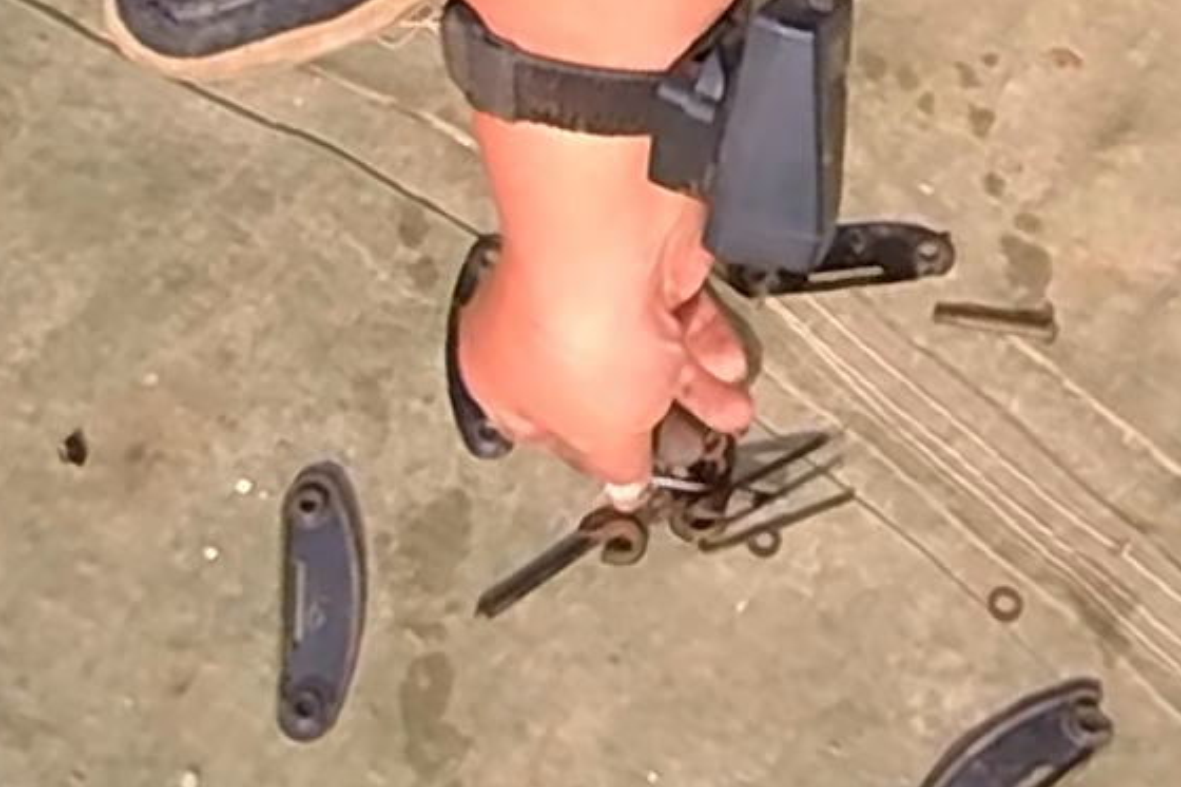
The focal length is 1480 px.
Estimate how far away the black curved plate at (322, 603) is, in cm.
50.2
